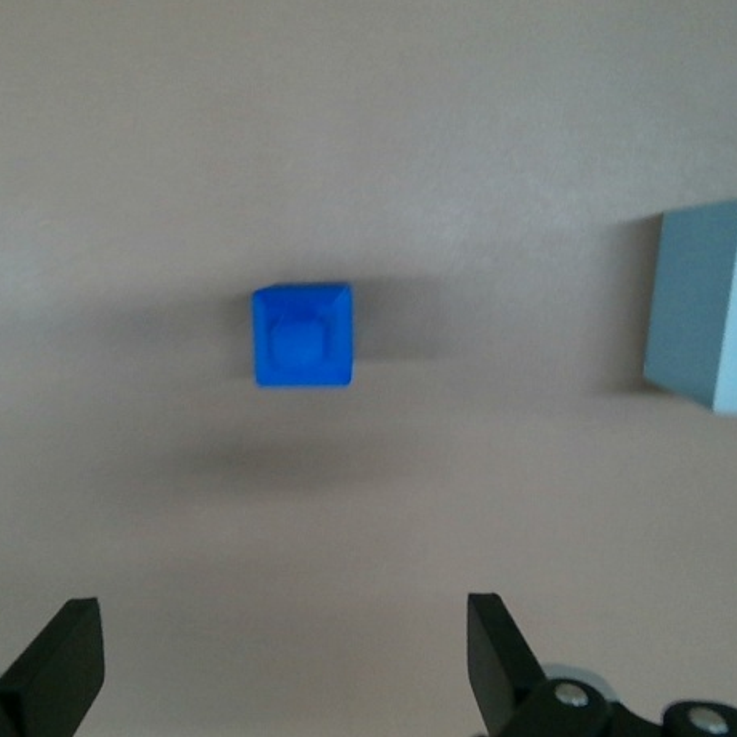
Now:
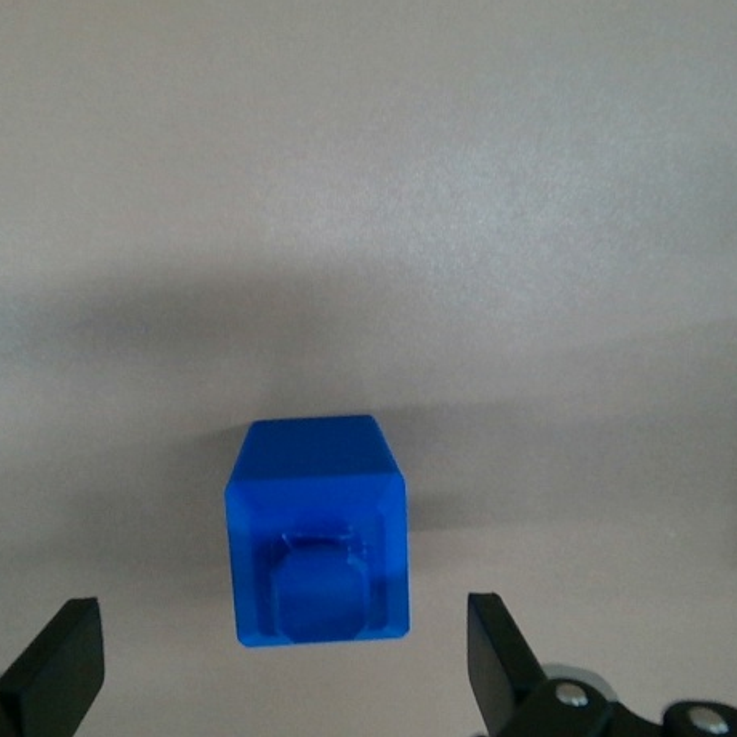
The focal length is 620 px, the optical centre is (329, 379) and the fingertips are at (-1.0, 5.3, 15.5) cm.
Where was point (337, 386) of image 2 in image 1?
[325, 256]
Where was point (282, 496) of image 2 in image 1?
[280, 295]
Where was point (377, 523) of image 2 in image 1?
[333, 313]
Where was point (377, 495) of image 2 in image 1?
[333, 298]
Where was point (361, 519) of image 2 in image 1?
[325, 311]
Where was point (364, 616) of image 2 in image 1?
[325, 363]
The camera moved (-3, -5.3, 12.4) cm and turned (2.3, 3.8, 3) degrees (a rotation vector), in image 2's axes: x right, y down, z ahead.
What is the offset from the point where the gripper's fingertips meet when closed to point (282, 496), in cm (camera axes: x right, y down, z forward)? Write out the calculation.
Same point in image 1: (280, 295)
Lens distortion: small
Corrected for the turn = (280, 295) rotated by (-2.3, -3.8, -3) degrees = (235, 323)
Shift in y = 323 - 496 = -173 px
Pixels from centre = 323 - 379 = -56 px
Depth = (focal length * move down - pixels from centre * move ahead) / shift = (620 * (-5.3) - (-56) * 12.4) / (-173) = (-3286 - (-694.4)) / (-173) = -2591.6 / (-173) = 15.0 cm
Right of the camera = (x - centre x) * depth / focal length = (282 - 329) * 15.0 / 620 = -1.1 cm
Down from the camera = (y - centre y) * depth / focal length = (496 - 379) * 15.0 / 620 = 2.8 cm
From the fingertips = (right, down, depth) - fingertips = (-1.1, 2.8, 15.0) - (-1.0, 5.3, 15.5) = (-0.1, -2.5, -0.5) cm
Between the fingers? no
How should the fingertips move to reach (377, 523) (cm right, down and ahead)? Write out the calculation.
Same point in image 1: (333, 313)
Lens distortion: small
Corrected for the turn = (333, 313) rotated by (-2.3, -3.8, -3) degrees = (289, 339)
Shift in y = 339 - 523 = -184 px
Pixels from centre = 339 - 379 = -40 px
Depth = (focal length * move down - pixels from centre * move ahead) / shift = (620 * (-5.3) - (-40) * 12.4) / (-184) = (-3286 - (-496)) / (-184) = -2790 / (-184) = 15.2 cm
Right of the camera = (x - centre x) * depth / focal length = (377 - 329) * 15.2 / 620 = 1.2 cm
Down from the camera = (y - centre y) * depth / focal length = (523 - 379) * 15.2 / 620 = 3.5 cm
From the fingertips = (right, down, depth) - fingertips = (1.2, 3.5, 15.2) - (-1.0, 5.3, 15.5) = (2.2, -1.8, -0.3) cm
Between the fingers? maybe
